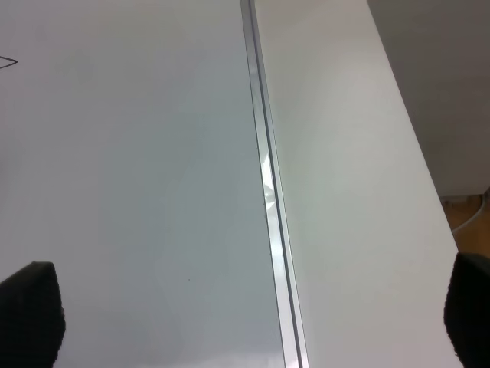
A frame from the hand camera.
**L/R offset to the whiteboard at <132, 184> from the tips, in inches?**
Left 4.0 in.

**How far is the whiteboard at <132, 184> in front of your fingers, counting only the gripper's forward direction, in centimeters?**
30.9 cm.

